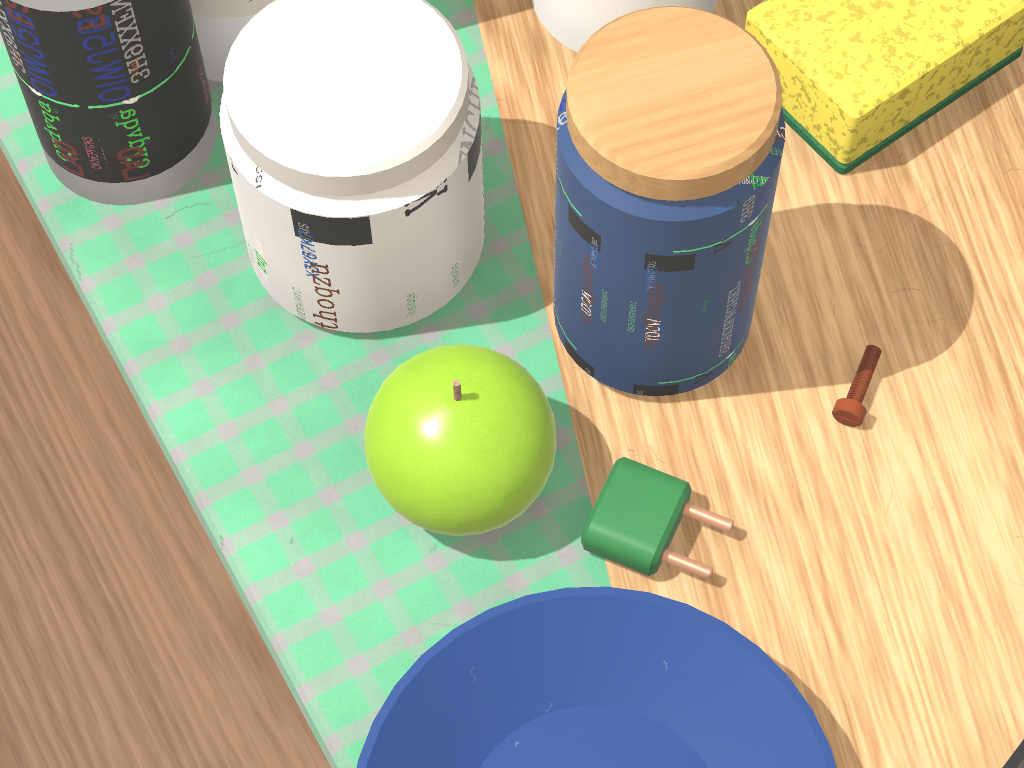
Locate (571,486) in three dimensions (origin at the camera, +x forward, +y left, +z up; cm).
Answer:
(71.3, -2.1, -3.6)

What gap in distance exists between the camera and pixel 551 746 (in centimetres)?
66.3

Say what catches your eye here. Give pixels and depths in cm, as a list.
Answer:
- plug (644, 519): 68.8 cm

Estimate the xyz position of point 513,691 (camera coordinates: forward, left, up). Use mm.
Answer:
(667, 0, -100)

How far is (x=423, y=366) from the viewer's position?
2.207 ft

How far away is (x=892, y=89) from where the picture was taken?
0.746m

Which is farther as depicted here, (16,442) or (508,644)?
(16,442)

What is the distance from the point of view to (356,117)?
665 mm

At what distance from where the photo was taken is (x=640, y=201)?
2.046 feet

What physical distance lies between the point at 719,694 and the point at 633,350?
12.0cm

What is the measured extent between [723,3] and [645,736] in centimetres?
30.8

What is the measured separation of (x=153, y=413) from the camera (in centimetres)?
72.9

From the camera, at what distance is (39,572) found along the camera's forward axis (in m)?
1.359

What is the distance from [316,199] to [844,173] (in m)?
0.217

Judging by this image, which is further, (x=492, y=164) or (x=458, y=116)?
(x=492, y=164)

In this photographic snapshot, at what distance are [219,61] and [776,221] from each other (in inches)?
8.72

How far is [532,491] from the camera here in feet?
2.215
